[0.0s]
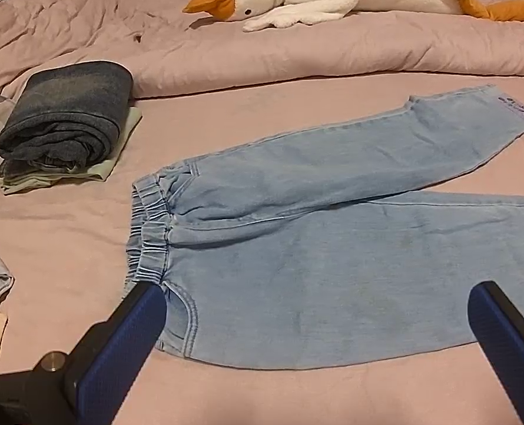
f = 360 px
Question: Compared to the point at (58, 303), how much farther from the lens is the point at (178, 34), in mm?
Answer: 370 mm.

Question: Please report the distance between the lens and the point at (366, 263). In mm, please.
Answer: 353 mm.

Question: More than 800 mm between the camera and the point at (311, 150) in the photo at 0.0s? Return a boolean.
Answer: False

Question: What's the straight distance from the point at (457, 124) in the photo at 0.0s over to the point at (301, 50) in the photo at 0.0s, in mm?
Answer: 313 mm.

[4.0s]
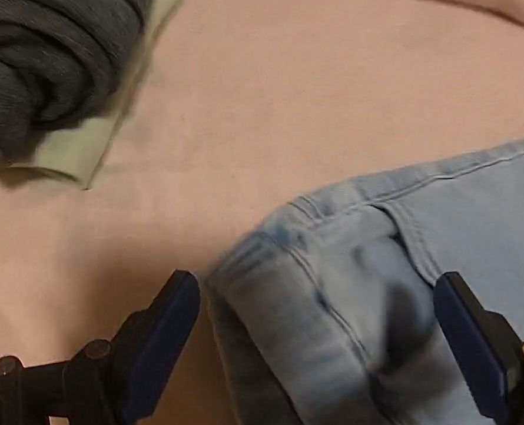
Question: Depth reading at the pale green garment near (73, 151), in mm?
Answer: 147 mm.

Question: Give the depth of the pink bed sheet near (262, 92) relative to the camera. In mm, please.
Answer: 196 mm.

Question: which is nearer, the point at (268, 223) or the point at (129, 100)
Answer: The point at (268, 223).

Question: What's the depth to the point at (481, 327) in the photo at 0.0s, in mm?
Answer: 92 mm.

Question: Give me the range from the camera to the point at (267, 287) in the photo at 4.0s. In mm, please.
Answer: 130 mm.

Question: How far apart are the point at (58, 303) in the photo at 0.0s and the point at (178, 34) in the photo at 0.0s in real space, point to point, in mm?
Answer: 631 mm.

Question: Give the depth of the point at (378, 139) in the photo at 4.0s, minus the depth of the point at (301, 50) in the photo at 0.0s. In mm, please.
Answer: -430 mm.

